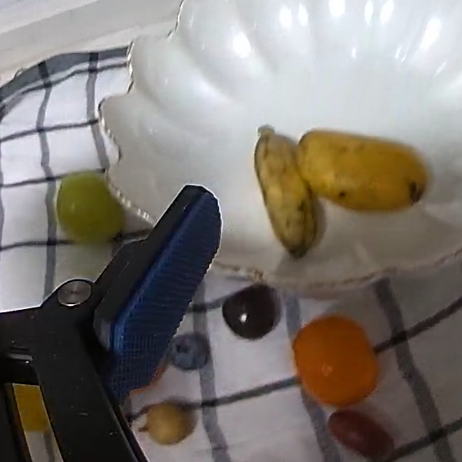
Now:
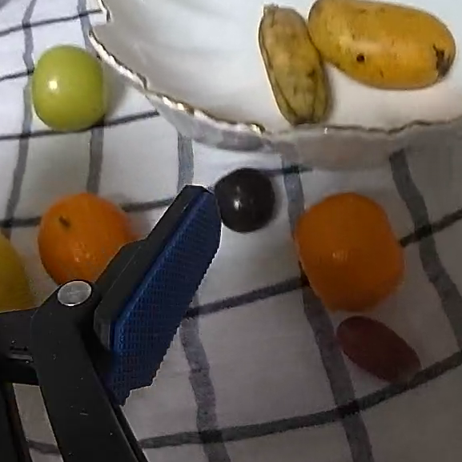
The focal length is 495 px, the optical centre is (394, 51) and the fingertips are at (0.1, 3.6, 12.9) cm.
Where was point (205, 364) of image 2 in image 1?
[223, 444]
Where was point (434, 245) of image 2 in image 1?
[408, 348]
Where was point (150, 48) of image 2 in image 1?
[159, 179]
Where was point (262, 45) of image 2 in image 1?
[257, 173]
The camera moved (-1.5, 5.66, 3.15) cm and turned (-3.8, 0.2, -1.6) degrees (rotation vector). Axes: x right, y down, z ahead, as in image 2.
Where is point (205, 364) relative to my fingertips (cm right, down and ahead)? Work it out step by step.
In image 1: (223, 444)
Lens distortion: too large to triangulate
Depth by eye ~ 15.9 cm
Right of the camera ~ -7.6 cm
Down from the camera ~ 12.6 cm
Offset = (right, down, depth) - fingertips = (-7.6, 12.6, 15.9) - (0.1, 3.6, 12.9) = (-7.7, 9.0, 3.0) cm
Would the fingertips close on that exact spot? no
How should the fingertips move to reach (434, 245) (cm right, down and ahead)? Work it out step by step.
In image 1: (408, 348)
Lens distortion: too large to triangulate
Depth by eye ~ 20.5 cm
Right of the camera ~ 1.7 cm
Down from the camera ~ 8.5 cm
Offset = (right, down, depth) - fingertips = (1.7, 8.5, 20.5) - (0.1, 3.6, 12.9) = (1.6, 4.9, 7.6) cm
Would the fingertips close on that exact spot? no
